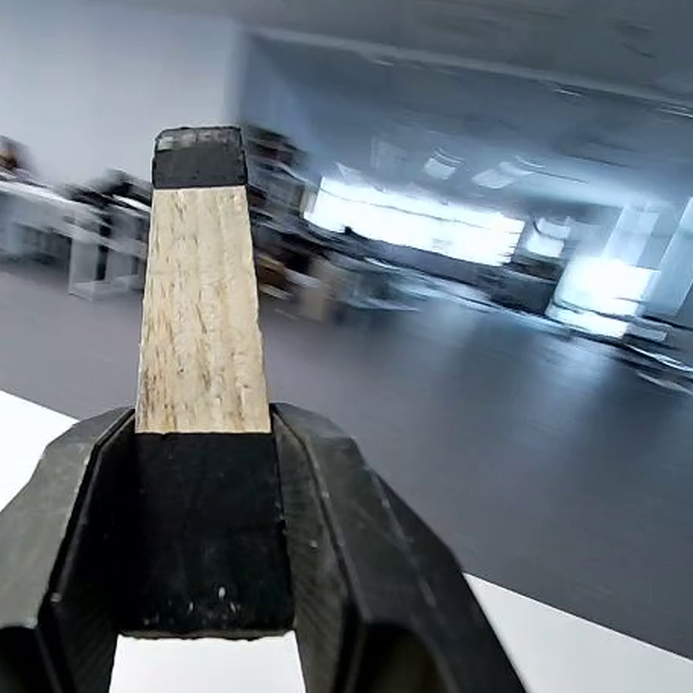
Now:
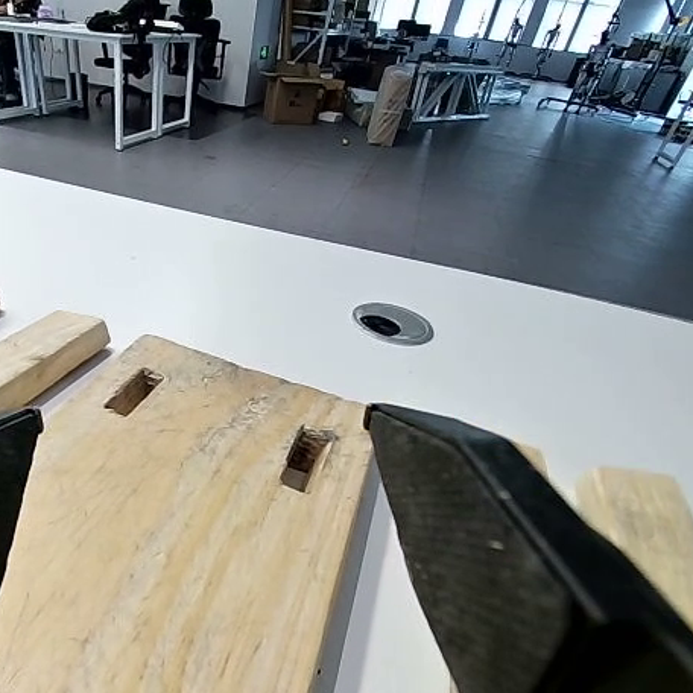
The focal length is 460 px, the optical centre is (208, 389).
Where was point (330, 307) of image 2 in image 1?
hidden
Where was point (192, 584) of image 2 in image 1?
out of view
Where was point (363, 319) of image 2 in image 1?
hidden
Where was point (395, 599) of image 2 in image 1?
out of view
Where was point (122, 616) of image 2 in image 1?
out of view
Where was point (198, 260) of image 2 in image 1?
hidden
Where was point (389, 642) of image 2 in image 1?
out of view
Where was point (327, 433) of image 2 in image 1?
out of view
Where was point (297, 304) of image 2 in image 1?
hidden
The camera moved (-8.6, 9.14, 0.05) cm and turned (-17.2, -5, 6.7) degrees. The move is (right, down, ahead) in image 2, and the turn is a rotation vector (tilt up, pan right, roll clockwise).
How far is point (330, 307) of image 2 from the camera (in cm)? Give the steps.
In image 1: hidden, so can't triangulate
Depth ≈ 35.9 cm
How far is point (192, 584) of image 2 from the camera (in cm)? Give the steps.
In image 1: out of view, so can't triangulate
Depth ≈ 15.1 cm
